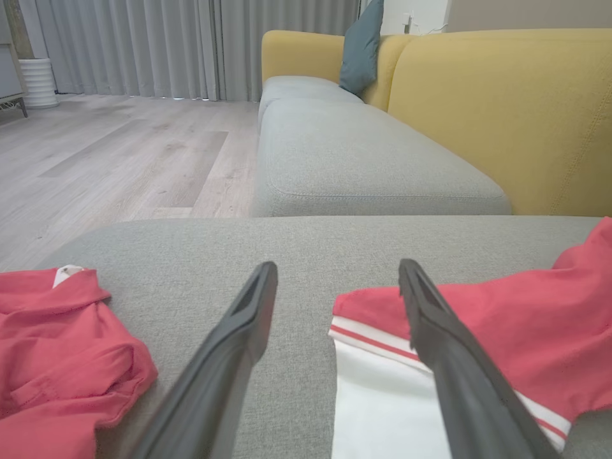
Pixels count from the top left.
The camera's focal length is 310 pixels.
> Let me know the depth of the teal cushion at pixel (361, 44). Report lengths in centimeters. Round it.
173cm
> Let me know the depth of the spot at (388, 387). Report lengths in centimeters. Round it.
20cm
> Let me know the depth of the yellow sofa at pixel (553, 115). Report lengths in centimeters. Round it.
60cm
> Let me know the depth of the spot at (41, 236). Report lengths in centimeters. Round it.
106cm
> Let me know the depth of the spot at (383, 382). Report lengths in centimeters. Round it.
20cm
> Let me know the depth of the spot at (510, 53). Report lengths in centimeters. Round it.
75cm
